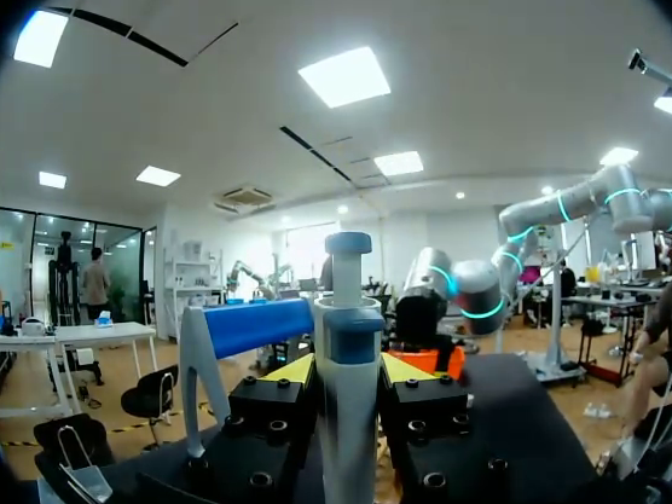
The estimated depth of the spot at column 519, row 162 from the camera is 300 centimetres.
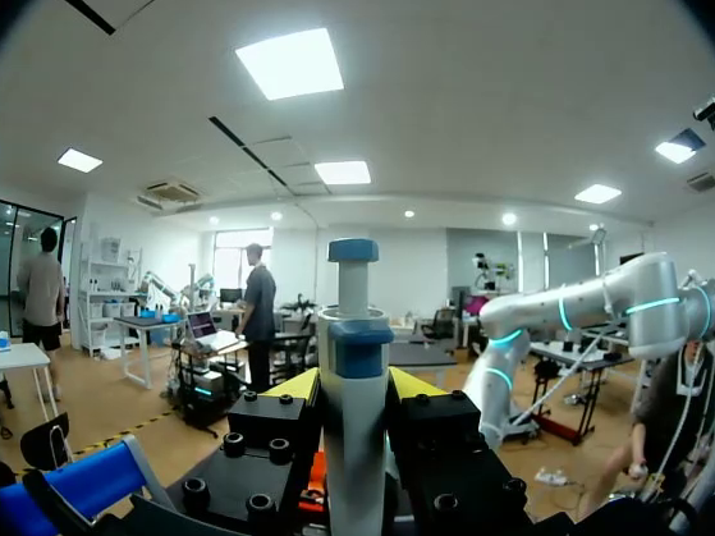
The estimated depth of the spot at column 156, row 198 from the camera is 350 centimetres.
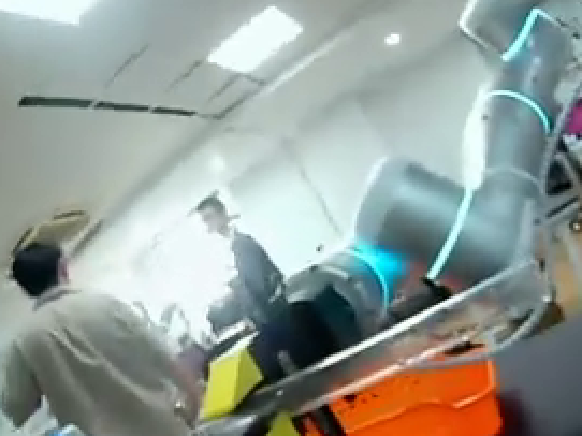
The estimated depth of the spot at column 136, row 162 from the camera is 398 centimetres.
